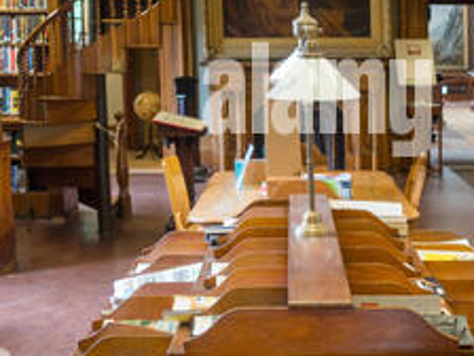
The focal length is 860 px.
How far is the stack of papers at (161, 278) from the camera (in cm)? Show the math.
Opposite edges: (112, 290), (200, 269)
Real span ≈ 29.3 cm
Span in pixels = √((200 - 112)² + (290 - 269)²) = 90 px
Depth = focal length · real span / span in pixels = 860 · 29.3 / 90 = 280.0 cm
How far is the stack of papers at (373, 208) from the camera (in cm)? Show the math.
Opposite edges: (330, 201), (408, 229)
Real span ≈ 39.6 cm
Span in pixels = √((408 - 330)² + (229 - 201)²) = 83 px
Depth = focal length · real span / span in pixels = 860 · 39.6 / 83 = 410.3 cm
